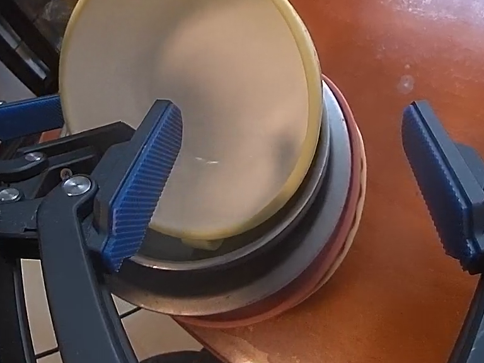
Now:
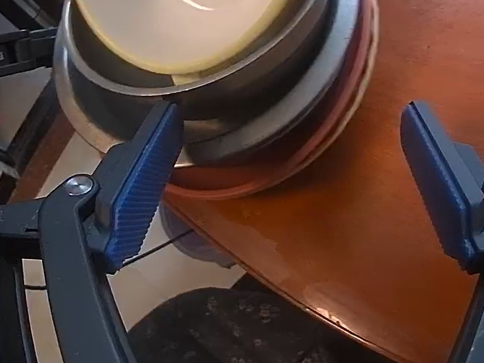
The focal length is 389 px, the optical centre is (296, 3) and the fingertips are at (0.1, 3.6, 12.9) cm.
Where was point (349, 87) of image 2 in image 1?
[340, 238]
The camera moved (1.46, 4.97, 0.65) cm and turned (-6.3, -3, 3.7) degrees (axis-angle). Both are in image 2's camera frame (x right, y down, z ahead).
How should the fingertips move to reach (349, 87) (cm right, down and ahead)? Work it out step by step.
In image 1: (340, 238)
Lens distortion: too large to triangulate
Depth by eye: about 15.0 cm
Right of the camera = (x - centre x) * depth / focal length = (349 - 296) * 15.0 / 389 = 2.0 cm
Down from the camera = (y - centre y) * depth / focal length = (87 - 3) * 15.0 / 389 = 3.2 cm
From the fingertips = (right, down, depth) - fingertips = (2.0, 3.2, 15.0) - (0.1, 3.6, 12.9) = (1.9, -0.4, 2.1) cm
If I closed now, would that point be between the fingertips? no
